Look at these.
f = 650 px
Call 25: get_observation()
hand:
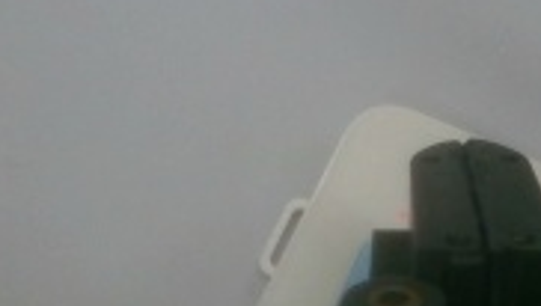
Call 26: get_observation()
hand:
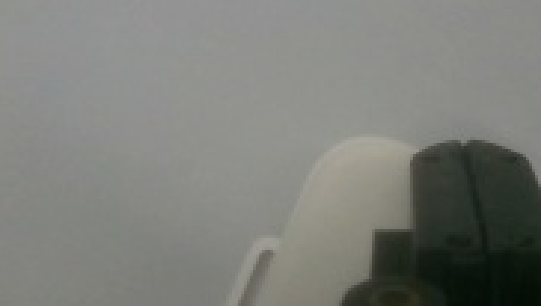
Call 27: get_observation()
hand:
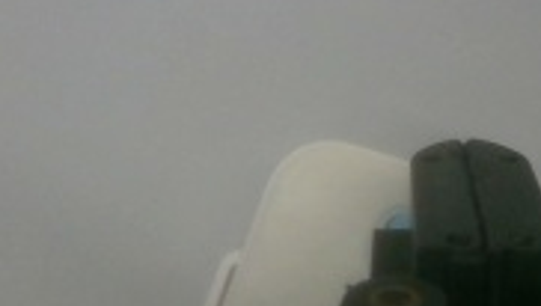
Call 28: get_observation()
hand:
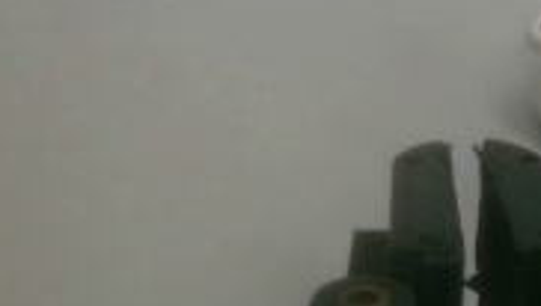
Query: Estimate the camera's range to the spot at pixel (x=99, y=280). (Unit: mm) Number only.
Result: 183
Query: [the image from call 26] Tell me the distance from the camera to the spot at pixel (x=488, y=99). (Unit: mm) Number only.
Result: 140
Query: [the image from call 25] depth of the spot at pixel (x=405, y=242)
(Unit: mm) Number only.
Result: 88
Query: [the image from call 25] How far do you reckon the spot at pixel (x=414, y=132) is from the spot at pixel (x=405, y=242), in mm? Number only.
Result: 63
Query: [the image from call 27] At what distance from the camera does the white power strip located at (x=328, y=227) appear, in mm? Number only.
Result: 117
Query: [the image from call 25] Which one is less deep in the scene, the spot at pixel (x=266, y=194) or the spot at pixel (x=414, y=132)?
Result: spot at pixel (x=414, y=132)
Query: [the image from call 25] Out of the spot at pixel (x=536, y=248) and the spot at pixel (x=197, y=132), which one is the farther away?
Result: spot at pixel (x=197, y=132)
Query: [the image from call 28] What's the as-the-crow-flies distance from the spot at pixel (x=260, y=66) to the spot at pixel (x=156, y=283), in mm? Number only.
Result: 70
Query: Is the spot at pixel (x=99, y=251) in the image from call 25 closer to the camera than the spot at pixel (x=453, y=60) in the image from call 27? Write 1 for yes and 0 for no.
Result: 0
